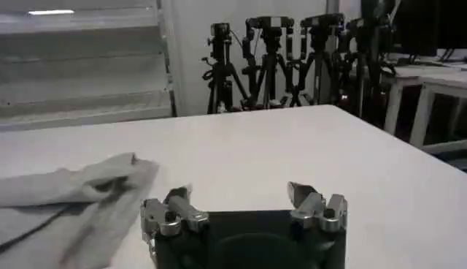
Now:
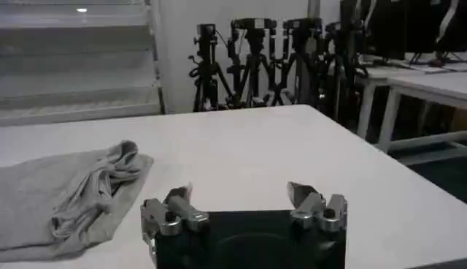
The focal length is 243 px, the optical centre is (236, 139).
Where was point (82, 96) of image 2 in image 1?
[94, 100]
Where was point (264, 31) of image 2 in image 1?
[281, 29]
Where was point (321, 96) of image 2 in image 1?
[343, 97]
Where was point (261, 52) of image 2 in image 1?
[278, 52]
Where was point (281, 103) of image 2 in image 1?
[299, 105]
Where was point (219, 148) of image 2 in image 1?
[233, 153]
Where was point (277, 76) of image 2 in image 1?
[295, 77]
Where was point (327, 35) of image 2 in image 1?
[348, 33]
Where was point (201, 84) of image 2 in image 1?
[215, 86]
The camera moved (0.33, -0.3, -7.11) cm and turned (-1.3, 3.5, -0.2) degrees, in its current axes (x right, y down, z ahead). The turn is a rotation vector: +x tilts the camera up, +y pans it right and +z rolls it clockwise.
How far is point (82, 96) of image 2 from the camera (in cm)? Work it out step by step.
Match in image 1: (94, 100)
Lens distortion: small
With the camera's turn undone = (94, 100) rotated by (1.3, -3.5, 0.2) degrees = (73, 92)
Shift in x = 73 - 82 = -9 px, too small to triangulate
Depth: about 126.0 cm
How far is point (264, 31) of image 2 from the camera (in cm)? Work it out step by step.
Match in image 1: (281, 29)
Lens distortion: small
With the camera's turn undone = (281, 29) rotated by (1.3, -3.5, 0.2) degrees = (267, 24)
Shift in y = 24 - 31 = -7 px, too small to triangulate
Depth: about 125.9 cm
